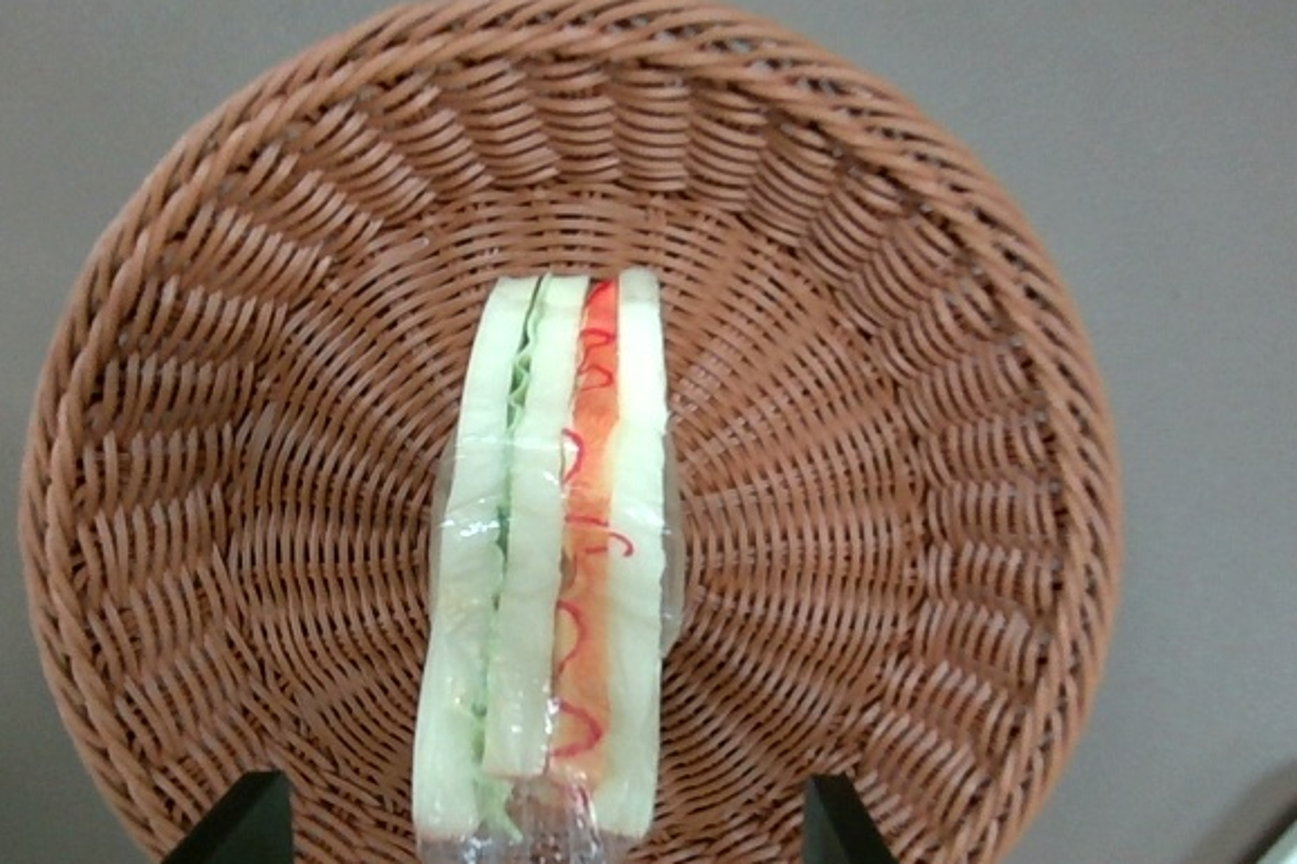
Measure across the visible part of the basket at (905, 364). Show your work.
Physical span ≈ 28.9 cm
Edge pixels: (21, 512), (1118, 512)
Span in the image = 1118 - 21 = 1097 px
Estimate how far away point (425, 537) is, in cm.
27.1
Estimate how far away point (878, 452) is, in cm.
26.7
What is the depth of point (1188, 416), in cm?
28.1
